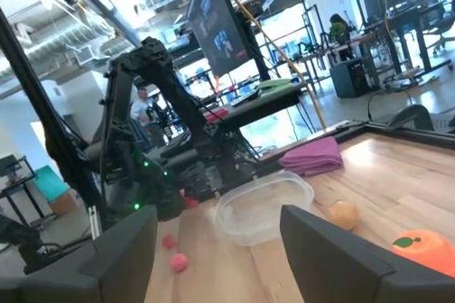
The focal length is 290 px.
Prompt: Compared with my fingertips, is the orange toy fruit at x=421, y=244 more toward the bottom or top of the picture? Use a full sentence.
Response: The orange toy fruit at x=421, y=244 is closer to the bottom edge than the fingertips.

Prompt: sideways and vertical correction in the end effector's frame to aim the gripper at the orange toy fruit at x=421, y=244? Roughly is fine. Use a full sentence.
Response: The gripper should go 21 centimeters to the right and 12 centimeters down.

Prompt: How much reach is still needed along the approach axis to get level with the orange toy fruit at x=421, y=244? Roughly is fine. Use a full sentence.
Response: The axial distance from the jaws to the orange toy fruit at x=421, y=244 is 14 centimeters.

